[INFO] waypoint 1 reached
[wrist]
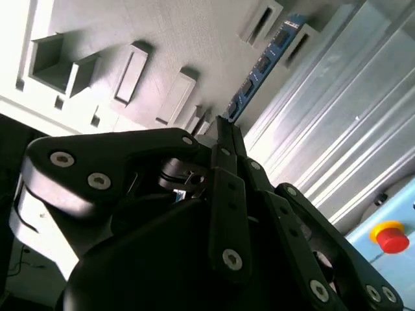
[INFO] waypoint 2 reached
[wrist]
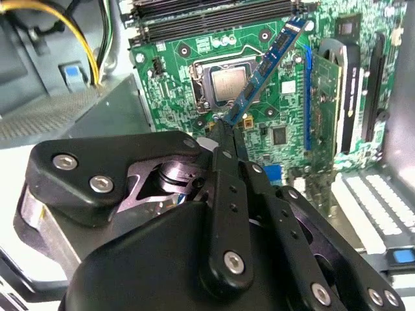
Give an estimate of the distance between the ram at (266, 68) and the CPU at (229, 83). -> 7.5 centimetres.
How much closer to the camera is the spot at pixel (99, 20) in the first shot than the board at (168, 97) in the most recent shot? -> 4.7 centimetres.
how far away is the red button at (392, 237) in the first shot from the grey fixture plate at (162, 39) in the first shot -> 31.0 centimetres.
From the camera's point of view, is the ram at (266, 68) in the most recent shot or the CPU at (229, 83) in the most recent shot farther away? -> The CPU.
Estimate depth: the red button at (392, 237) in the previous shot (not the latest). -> 27.4 centimetres.
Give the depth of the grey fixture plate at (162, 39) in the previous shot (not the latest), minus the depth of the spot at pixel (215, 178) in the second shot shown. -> 12.4 centimetres.
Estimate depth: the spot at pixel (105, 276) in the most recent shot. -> 5.5 centimetres.
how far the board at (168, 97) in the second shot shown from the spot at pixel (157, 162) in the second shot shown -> 17.5 centimetres.
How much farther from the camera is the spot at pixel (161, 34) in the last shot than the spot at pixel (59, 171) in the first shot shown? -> 15.9 centimetres.
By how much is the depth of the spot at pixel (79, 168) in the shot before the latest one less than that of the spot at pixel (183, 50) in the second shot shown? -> 16.6 centimetres.
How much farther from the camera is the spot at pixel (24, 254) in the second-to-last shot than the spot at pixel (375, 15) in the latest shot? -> 131.5 centimetres.
